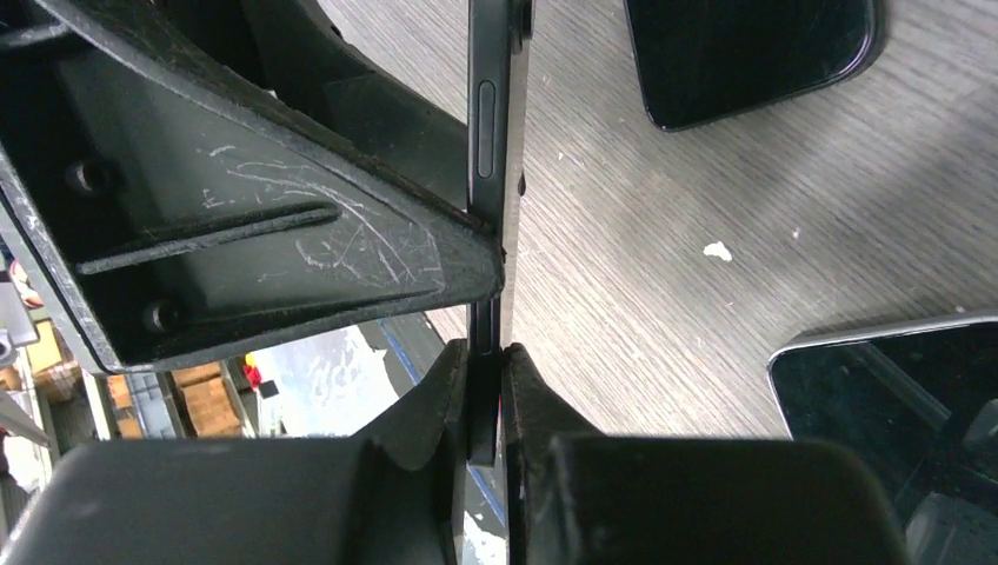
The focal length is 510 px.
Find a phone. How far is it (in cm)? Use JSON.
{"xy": [732, 55], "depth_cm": 15.5}
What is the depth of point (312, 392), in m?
0.663
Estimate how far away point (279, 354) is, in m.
0.755
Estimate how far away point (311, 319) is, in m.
0.108
